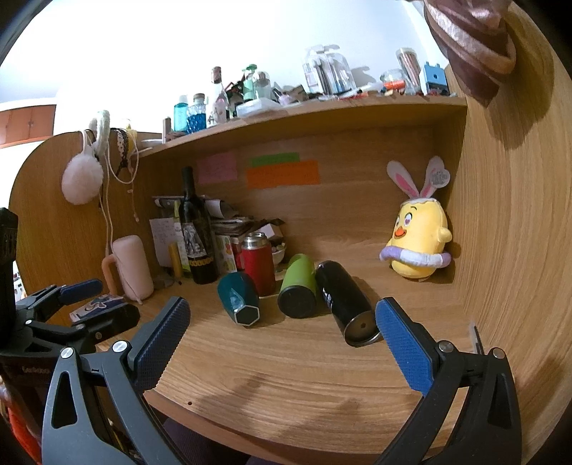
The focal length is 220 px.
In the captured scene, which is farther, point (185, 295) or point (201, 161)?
point (201, 161)

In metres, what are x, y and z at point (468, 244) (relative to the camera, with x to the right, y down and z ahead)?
(0.349, 0.013, 0.303)

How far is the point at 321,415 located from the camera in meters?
0.177

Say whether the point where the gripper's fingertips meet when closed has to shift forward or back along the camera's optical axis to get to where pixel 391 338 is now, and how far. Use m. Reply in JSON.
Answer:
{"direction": "back", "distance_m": 0.042}

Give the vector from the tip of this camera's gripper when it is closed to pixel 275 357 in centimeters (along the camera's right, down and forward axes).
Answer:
(-1.0, 13.4, 15.0)

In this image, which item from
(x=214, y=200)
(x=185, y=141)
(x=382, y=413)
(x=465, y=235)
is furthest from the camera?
(x=214, y=200)

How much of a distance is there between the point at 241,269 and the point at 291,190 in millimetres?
257

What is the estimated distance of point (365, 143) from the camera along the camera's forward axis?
1.624ft

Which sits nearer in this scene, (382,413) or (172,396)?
(382,413)

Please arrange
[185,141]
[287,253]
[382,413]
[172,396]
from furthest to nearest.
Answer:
[287,253]
[185,141]
[172,396]
[382,413]

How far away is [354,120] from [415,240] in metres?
0.271

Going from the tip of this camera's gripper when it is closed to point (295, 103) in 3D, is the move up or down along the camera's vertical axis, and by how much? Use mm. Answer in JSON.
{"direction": "up", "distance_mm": 266}

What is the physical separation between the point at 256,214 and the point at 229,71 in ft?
1.621

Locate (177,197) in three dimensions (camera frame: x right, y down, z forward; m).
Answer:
(-0.284, -0.109, 0.547)

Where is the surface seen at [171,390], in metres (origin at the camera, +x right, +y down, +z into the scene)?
(-0.146, 0.202, 0.211)

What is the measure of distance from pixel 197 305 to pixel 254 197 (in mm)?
348

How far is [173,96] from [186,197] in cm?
49.8

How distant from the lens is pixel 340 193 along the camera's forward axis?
0.558 metres

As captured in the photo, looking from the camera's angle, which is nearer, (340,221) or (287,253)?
(340,221)

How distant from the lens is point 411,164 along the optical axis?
0.469 meters

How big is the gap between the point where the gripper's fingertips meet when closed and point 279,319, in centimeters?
26.7

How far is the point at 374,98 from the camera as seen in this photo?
0.279 meters

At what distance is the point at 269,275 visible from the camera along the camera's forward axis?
0.454 metres

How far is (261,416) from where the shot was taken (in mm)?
182

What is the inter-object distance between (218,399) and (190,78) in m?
0.908

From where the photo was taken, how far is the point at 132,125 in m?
0.477

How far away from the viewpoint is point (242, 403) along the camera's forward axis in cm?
20.2
